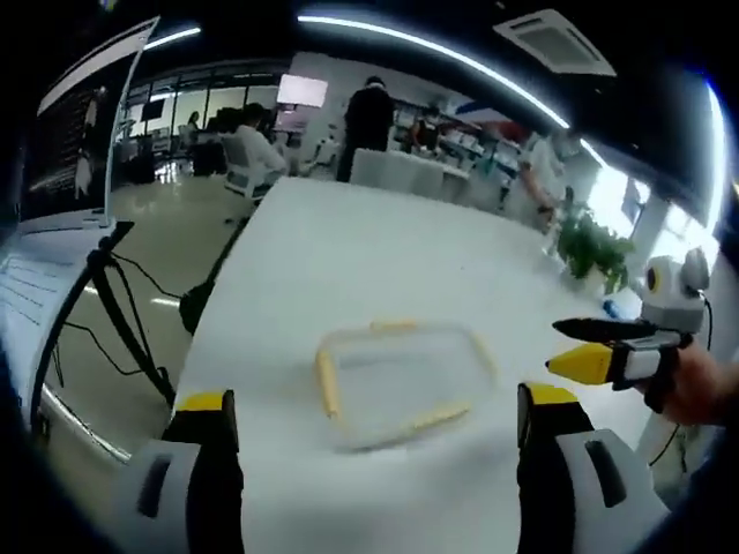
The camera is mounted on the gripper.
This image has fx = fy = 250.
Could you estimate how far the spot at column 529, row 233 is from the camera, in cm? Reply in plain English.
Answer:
Looks like 113cm.
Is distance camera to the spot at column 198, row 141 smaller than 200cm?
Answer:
No
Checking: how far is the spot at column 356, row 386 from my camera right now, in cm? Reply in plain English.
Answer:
The depth is 26cm.
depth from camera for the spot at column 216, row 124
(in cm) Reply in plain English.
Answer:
Around 280cm.
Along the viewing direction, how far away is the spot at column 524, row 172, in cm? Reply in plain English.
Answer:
It's 127cm away.
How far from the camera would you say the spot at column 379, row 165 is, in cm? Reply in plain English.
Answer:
I'd say 100cm.
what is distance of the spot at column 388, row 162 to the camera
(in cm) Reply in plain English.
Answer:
That's 100cm.
